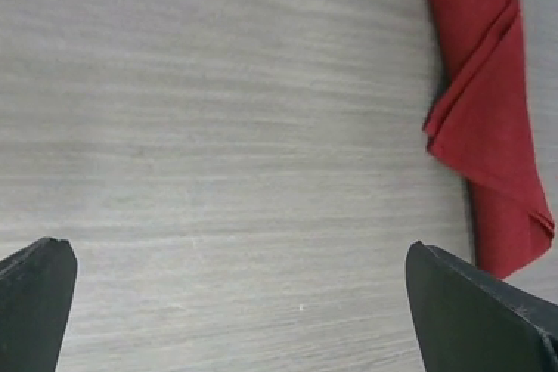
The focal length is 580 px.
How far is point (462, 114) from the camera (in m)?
0.441
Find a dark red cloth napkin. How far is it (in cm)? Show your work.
Location: (479, 130)
Edges: (427, 121), (526, 105)
Span in the image = √((526 - 427)² + (121 - 105)²) = 100 px
Real span ≈ 7.8 cm
Distance = focal length × real span / span in the image = 580 × 7.8 / 100 = 45.2 cm
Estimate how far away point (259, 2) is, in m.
0.360
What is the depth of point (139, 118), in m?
0.326
